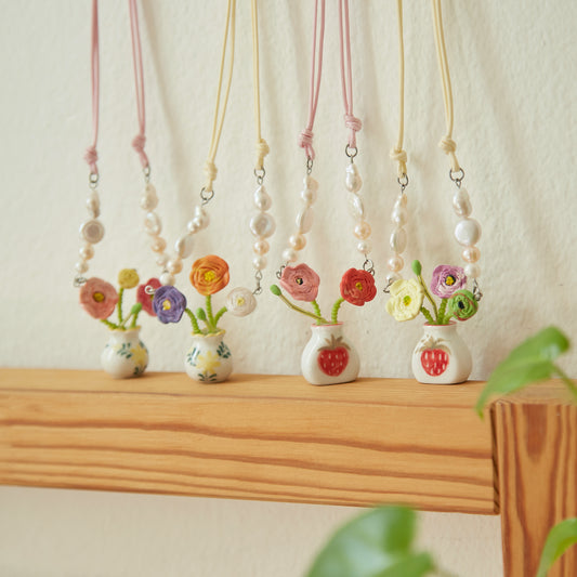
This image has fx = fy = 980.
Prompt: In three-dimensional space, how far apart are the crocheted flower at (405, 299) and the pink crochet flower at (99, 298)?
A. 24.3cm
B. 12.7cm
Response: B. 12.7cm

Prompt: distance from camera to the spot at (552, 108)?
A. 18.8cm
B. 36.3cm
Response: B. 36.3cm

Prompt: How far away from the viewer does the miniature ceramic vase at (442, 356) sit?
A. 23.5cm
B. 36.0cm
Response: B. 36.0cm

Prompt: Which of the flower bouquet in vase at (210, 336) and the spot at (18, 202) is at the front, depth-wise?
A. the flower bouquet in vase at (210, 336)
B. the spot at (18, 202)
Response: A. the flower bouquet in vase at (210, 336)

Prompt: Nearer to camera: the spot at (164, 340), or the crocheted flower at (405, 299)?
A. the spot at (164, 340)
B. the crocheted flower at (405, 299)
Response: B. the crocheted flower at (405, 299)

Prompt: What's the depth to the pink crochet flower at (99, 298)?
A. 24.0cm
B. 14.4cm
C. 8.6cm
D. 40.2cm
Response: D. 40.2cm

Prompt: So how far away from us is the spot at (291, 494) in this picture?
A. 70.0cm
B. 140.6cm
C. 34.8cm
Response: C. 34.8cm

